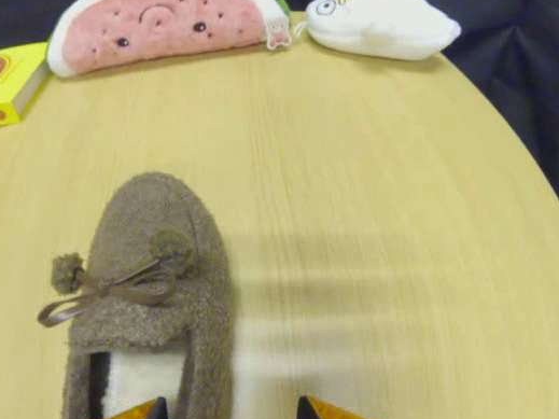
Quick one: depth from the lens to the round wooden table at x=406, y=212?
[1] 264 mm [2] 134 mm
1
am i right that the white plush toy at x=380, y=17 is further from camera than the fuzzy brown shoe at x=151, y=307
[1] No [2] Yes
2
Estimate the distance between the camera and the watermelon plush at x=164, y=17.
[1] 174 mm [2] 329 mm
2
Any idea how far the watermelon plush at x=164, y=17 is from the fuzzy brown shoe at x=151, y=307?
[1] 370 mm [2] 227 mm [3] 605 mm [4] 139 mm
1
